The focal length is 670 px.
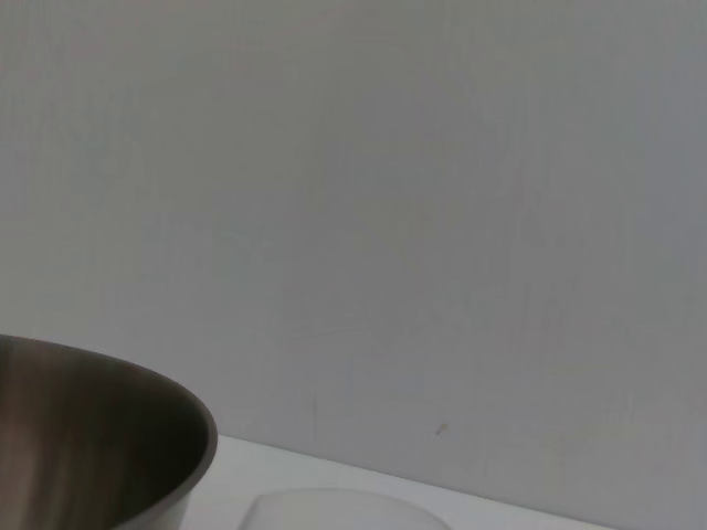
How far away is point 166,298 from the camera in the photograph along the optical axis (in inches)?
18.31

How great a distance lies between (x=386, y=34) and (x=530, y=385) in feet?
0.745

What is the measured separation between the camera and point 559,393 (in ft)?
1.335

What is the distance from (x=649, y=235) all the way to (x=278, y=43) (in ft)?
0.798

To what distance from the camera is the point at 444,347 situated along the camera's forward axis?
0.420 metres

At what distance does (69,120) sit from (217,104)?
111mm

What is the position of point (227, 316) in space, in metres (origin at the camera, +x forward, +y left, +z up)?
(0.455, 0.091, -0.034)

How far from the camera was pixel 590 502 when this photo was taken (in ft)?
1.361

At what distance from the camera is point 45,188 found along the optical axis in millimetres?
473

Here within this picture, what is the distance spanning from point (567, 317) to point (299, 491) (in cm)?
19.3

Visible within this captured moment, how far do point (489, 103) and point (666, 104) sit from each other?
0.093 metres

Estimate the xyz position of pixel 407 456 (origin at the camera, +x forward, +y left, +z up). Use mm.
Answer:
(440, -30, -125)

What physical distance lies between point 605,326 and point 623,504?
0.112 metres

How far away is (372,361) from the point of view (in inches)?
17.08

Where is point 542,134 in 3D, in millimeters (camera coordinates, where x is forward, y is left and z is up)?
(380, -103, 75)

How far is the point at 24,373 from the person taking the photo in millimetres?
293

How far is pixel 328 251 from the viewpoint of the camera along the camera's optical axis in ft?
1.400

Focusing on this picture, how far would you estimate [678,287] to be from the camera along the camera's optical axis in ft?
1.239
